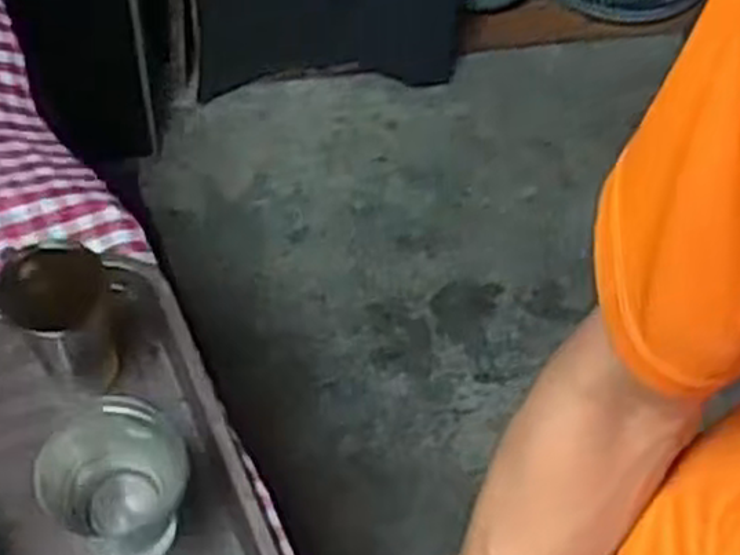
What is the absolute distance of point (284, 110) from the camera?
1.731 m

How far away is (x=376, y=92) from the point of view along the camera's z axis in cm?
176.7

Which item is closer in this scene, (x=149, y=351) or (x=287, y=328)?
(x=149, y=351)

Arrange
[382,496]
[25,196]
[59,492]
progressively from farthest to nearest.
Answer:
[382,496]
[25,196]
[59,492]

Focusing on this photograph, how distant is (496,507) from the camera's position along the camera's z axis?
477 millimetres

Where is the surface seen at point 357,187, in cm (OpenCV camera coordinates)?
(-2.4, -13.9, 165.6)

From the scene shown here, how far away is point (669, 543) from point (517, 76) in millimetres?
1382

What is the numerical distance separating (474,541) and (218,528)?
0.250m

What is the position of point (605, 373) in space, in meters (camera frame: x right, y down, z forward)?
(0.098, 0.042, 0.450)

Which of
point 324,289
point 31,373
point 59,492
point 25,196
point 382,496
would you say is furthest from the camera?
point 324,289

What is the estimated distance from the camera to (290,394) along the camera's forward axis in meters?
1.474

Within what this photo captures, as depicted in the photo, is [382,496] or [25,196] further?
[382,496]

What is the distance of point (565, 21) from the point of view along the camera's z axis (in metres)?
1.811

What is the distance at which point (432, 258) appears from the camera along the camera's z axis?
1.630 m

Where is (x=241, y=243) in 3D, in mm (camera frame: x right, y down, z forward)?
(-198, -52, 1570)

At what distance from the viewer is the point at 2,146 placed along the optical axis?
837 mm

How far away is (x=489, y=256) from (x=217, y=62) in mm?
537

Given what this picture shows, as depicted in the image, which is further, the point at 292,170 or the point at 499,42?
the point at 499,42

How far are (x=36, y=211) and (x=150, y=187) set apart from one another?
0.752m

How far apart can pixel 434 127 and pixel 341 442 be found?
56.4cm

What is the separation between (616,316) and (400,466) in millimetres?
1048

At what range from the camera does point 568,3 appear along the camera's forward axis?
178.6 centimetres

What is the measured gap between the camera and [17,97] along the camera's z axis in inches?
35.77
